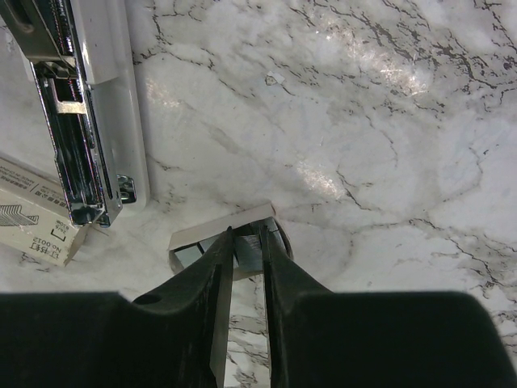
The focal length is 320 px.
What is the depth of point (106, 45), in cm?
10.7
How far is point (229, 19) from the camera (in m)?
0.117
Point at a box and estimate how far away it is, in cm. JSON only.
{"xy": [36, 226], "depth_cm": 14.1}
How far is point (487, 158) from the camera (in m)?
0.144
